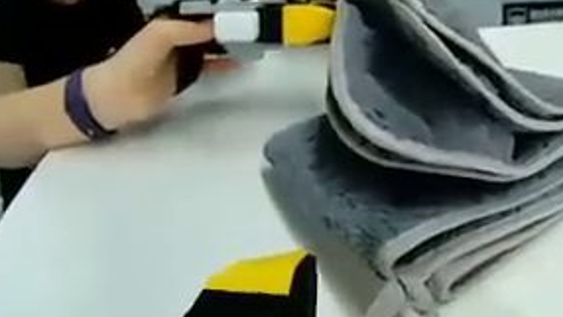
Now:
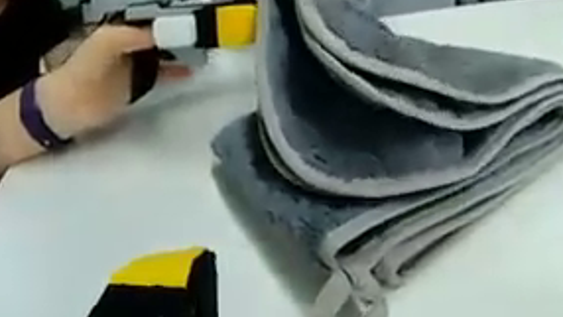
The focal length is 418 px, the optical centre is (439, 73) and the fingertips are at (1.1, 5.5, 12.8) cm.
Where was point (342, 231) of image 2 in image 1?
[401, 240]
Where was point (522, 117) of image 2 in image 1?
out of view
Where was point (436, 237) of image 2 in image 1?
[488, 256]
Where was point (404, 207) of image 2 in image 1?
[461, 221]
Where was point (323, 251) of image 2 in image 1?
[380, 260]
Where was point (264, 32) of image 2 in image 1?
[343, 29]
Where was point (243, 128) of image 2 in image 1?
[304, 132]
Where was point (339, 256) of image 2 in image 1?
[396, 266]
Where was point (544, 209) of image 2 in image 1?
out of view
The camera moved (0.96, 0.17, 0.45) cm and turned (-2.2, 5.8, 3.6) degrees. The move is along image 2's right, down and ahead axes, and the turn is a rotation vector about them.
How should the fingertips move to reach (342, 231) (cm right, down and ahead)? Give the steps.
In image 1: (401, 240)
Lens distortion: too large to triangulate
Estimated depth ≈ 14.1 cm
Right of the camera ≈ -3.5 cm
Down from the camera ≈ 5.7 cm
Offset = (right, down, depth) - fingertips = (-3.5, 5.7, 14.1) - (1.1, 5.5, 12.8) = (-4.6, 0.2, 1.3) cm
Between the fingers? maybe
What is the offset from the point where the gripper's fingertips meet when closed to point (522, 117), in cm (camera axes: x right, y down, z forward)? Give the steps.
In image 1: out of view, so can't triangulate
Estimated depth ≈ 21.0 cm
Right of the camera = (x - centre x) · depth / focal length = (522 - 439) · 21.0 / 418 = 4.2 cm
Down from the camera = (y - centre y) · depth / focal length = (117 - 73) · 21.0 / 418 = 2.2 cm
Offset = (right, down, depth) - fingertips = (4.2, 2.2, 21.0) - (1.1, 5.5, 12.8) = (3.1, -3.3, 8.2) cm
Between the fingers? no
